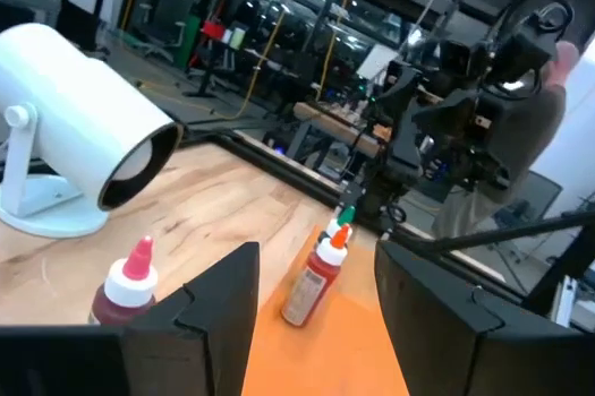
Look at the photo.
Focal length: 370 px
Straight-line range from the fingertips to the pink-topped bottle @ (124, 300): 0.146 m.
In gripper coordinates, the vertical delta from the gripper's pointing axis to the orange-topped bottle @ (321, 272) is 0.138 m down.
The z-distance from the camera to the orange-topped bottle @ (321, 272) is 0.360 m.
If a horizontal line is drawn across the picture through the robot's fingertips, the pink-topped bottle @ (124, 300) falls below it.
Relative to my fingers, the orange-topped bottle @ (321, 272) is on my right.
